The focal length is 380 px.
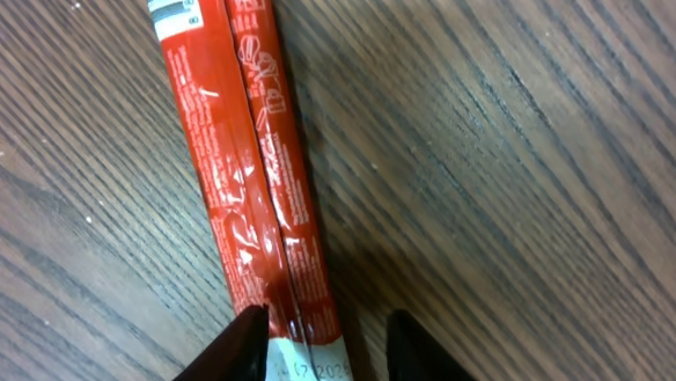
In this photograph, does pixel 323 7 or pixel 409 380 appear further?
pixel 323 7

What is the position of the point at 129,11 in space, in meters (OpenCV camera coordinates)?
(-0.055, -0.048, 0.097)

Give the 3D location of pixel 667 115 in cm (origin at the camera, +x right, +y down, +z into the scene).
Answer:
(7.8, -1.8, 9.0)

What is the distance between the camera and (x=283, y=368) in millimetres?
99

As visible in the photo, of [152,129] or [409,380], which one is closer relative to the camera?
[409,380]

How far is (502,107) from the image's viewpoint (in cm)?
9.3

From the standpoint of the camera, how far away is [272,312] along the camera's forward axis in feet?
0.31

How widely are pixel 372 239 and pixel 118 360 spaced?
0.09 m

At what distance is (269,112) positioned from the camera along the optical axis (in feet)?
0.29

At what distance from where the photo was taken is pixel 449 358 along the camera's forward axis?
67 mm

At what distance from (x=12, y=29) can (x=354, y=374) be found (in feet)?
0.46

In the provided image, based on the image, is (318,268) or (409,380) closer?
(409,380)

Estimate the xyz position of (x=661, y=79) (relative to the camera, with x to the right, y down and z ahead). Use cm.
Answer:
(7.5, -2.6, 8.8)

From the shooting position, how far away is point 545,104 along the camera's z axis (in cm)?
9.2

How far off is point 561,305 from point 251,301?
0.272 feet

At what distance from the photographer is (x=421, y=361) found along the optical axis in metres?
0.07

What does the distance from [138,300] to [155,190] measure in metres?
0.04

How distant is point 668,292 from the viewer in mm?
98

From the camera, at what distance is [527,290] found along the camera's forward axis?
0.10 meters

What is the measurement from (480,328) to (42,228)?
0.14 meters
